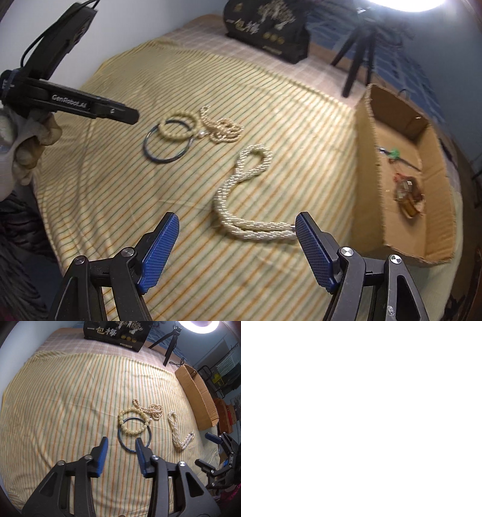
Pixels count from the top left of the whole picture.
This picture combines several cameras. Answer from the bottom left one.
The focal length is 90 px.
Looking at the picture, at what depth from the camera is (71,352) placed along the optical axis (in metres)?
0.202

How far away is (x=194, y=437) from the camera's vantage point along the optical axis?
0.751ft

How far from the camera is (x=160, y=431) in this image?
0.195m

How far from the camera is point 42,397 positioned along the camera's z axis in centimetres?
14.1

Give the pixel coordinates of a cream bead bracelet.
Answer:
[132,432]

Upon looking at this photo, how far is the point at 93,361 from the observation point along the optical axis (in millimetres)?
209

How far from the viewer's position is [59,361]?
7.02 inches

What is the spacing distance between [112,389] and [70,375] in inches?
4.17

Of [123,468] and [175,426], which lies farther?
[175,426]

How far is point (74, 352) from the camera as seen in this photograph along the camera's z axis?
0.207m

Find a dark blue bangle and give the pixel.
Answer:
[149, 429]

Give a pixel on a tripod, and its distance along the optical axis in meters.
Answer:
[170,345], 0.257 meters

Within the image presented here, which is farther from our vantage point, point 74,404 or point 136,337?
point 136,337

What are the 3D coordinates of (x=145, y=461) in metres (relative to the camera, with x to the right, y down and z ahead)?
(0.021, 0.040, 0.074)

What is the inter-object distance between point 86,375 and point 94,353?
101 millimetres

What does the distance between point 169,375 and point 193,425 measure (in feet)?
0.652

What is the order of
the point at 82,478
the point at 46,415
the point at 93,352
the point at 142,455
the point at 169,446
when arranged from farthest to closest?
the point at 93,352, the point at 169,446, the point at 46,415, the point at 142,455, the point at 82,478

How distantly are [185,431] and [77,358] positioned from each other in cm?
36.8

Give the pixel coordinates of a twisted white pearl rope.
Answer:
(175, 429)

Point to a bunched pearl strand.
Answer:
[155,410]

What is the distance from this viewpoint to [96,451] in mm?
87

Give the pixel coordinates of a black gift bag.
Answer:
[117,333]

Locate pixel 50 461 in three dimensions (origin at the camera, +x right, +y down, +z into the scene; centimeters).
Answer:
(-12.3, 8.0, 11.3)
